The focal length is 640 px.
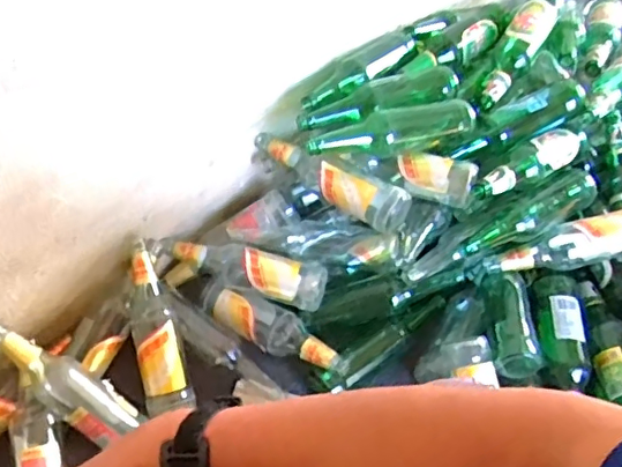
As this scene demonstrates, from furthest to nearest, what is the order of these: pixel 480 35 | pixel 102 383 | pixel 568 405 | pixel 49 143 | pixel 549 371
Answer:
pixel 480 35 → pixel 549 371 → pixel 102 383 → pixel 49 143 → pixel 568 405

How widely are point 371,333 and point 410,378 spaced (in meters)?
0.10

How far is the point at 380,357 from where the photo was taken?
40.36 inches

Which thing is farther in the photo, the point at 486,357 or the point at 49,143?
the point at 486,357

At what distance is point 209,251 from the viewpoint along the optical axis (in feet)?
3.29

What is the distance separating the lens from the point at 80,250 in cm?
89.7

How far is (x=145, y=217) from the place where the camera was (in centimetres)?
96.7

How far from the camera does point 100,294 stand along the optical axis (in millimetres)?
968

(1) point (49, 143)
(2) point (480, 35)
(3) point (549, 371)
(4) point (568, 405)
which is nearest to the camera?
(4) point (568, 405)

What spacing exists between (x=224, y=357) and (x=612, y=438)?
714 millimetres

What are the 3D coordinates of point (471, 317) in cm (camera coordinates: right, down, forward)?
(24.6, 12.8, 99.2)

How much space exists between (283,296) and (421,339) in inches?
10.49

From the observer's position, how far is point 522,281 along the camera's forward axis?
40.09 inches

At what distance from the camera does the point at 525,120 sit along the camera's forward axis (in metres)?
0.99

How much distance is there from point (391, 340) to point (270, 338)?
195mm

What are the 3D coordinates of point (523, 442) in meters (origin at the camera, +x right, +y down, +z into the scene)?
(0.107, 0.105, 0.327)

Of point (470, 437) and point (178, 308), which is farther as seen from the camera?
point (178, 308)

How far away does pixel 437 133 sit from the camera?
96.8cm

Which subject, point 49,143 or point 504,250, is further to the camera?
point 504,250

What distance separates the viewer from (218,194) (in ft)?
3.45

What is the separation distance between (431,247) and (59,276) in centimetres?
55.2

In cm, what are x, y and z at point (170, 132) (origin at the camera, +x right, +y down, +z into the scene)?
(-19.8, -14.2, 89.7)

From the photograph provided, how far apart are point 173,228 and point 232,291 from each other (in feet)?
0.48
